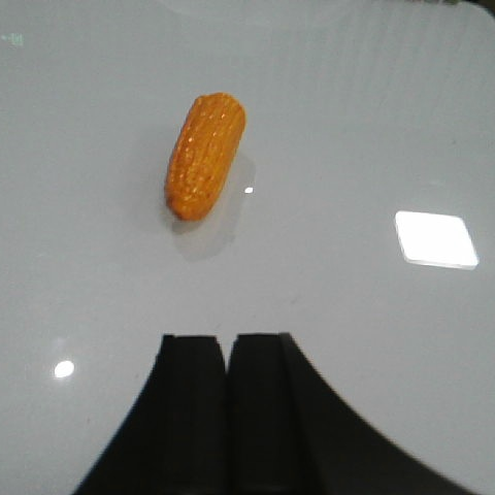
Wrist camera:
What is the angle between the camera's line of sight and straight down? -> 47 deg
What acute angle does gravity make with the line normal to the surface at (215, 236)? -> 0 deg
